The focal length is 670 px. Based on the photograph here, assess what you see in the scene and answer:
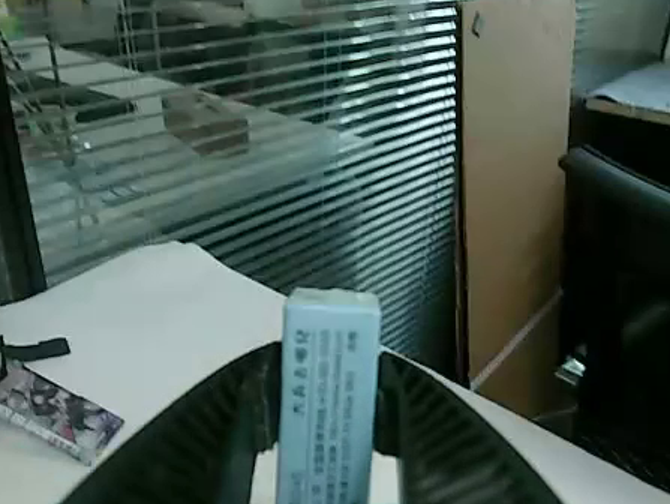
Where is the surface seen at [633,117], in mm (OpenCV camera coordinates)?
(598, -269, 1348)

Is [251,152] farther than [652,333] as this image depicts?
Yes

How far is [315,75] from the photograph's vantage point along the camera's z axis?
36.26 inches

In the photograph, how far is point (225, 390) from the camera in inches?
4.59

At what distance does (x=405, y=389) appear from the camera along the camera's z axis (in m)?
0.118

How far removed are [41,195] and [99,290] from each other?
11.2cm

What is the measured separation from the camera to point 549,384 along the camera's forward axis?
1.528m

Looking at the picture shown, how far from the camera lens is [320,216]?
1.017 m

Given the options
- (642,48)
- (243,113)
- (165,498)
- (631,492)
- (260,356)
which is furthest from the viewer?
(642,48)

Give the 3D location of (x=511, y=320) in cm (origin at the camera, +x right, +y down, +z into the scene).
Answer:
(34.3, 13.2, 130.2)

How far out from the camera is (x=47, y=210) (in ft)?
2.323

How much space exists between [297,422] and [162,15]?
27.51 inches

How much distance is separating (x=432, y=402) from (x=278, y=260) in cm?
87.2

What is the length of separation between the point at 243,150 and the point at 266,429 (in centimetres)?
78.3

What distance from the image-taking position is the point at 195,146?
0.822m

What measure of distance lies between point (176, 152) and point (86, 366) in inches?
11.91

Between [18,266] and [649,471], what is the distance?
0.643m

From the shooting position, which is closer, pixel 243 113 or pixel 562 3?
pixel 243 113

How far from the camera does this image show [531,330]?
4.537 feet

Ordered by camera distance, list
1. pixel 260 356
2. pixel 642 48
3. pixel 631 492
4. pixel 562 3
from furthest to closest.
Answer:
1. pixel 642 48
2. pixel 562 3
3. pixel 631 492
4. pixel 260 356

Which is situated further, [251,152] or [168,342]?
[251,152]

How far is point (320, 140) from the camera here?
968mm

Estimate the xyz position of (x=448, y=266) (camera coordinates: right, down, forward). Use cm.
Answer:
(22.3, 2.8, 131.4)
